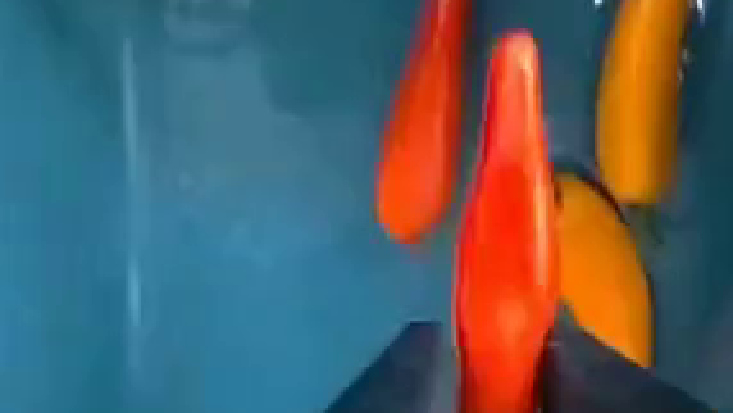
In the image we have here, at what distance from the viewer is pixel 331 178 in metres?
0.168

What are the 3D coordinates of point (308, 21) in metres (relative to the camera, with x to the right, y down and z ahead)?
(-0.010, -0.034, 0.157)

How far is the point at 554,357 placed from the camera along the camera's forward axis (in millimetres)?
93

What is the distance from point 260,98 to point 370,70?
0.023 m

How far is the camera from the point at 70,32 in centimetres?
14.6

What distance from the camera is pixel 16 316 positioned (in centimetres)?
14.5

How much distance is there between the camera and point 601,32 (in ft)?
0.490

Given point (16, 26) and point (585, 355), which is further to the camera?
point (16, 26)

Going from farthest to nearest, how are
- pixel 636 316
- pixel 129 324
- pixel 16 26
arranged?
pixel 129 324, pixel 636 316, pixel 16 26

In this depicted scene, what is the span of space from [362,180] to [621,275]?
0.054 meters

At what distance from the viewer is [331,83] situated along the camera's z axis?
0.161 meters

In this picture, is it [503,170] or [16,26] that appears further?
[16,26]

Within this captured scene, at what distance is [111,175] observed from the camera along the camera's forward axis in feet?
0.544

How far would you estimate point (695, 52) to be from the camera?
5.81 inches

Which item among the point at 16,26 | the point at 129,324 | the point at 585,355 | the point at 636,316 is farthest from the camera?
the point at 129,324

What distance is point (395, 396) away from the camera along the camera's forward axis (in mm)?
81

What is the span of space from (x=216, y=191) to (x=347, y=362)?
47 mm

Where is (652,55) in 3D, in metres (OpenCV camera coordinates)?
(0.050, -0.026, 0.141)

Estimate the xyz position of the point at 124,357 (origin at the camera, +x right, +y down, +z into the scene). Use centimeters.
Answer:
(-5.2, 3.3, 18.4)

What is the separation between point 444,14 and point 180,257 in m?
0.077

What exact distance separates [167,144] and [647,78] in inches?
3.68

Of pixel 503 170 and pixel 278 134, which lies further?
pixel 278 134

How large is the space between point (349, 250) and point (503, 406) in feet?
0.279
